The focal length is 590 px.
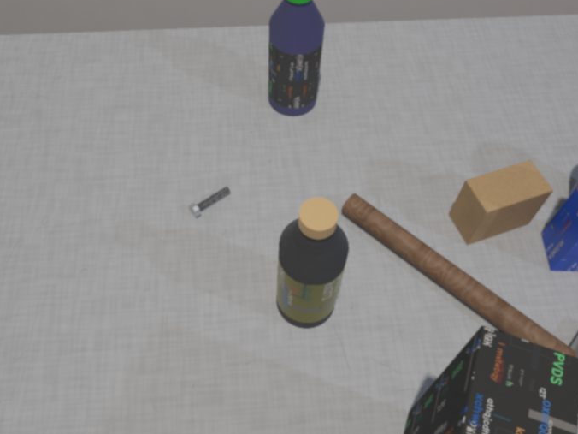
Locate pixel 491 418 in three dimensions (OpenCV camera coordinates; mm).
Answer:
(112, 111, 329)

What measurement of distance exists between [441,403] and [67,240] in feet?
1.347

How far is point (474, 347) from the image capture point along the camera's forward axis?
14.17 inches

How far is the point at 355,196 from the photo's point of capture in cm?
62.9

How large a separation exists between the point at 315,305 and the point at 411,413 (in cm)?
12.4

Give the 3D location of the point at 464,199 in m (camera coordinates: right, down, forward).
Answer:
(0.180, -0.018, 0.607)

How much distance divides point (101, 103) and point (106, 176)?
112 millimetres

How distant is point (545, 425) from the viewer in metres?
0.328

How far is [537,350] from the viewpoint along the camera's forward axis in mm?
351

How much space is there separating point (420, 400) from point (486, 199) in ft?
0.687

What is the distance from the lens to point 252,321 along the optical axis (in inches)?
22.70

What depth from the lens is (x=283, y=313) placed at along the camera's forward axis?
0.570 metres

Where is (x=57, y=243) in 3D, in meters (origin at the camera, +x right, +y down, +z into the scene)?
(-0.242, 0.028, 0.613)

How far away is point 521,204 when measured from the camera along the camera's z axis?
0.590 metres

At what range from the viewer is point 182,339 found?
1.851ft

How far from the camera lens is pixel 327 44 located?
2.579 ft
